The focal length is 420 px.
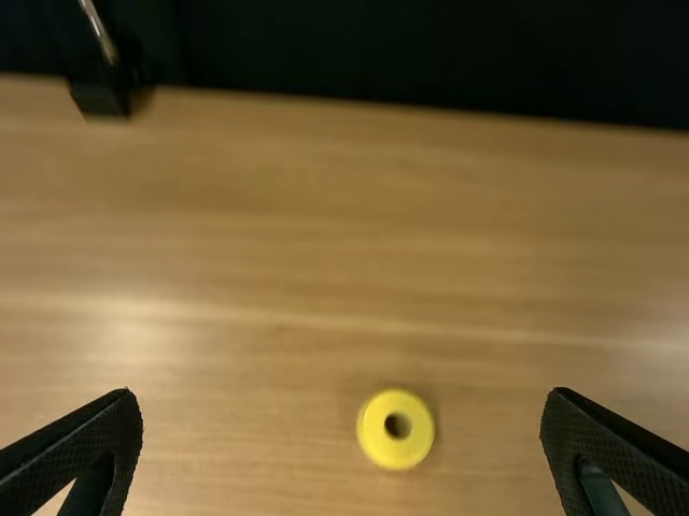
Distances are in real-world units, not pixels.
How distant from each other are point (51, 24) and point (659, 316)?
0.623 metres

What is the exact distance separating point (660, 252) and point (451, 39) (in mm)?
289

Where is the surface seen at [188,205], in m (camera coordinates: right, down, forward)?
(-0.127, -0.046, 0.356)

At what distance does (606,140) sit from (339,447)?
393 mm

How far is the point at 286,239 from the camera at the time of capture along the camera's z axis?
344mm

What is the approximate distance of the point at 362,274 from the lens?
332 millimetres

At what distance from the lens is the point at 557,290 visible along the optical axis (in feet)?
1.093

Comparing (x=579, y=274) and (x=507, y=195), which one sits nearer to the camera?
(x=579, y=274)

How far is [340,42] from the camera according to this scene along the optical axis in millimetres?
453

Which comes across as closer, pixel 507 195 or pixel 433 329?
pixel 433 329

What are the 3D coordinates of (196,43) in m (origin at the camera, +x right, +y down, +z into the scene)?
(-0.159, -0.245, 0.467)

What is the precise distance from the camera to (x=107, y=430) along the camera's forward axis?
8.3 centimetres

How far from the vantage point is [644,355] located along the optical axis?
0.310 m

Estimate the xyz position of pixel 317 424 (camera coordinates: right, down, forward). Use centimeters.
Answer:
(-1.4, 10.9, 27.7)

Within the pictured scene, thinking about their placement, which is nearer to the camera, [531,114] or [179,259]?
[179,259]

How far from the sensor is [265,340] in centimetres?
30.3

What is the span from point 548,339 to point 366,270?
0.481 feet

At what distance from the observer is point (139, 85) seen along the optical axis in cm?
41.7

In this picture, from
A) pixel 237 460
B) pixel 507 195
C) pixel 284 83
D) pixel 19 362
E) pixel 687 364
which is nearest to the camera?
pixel 237 460

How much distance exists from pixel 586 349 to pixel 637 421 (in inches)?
2.19

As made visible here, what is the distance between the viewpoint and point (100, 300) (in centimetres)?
31.2

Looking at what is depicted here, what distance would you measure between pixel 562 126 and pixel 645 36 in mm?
118

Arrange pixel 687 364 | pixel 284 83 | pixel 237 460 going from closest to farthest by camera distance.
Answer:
pixel 237 460 → pixel 687 364 → pixel 284 83
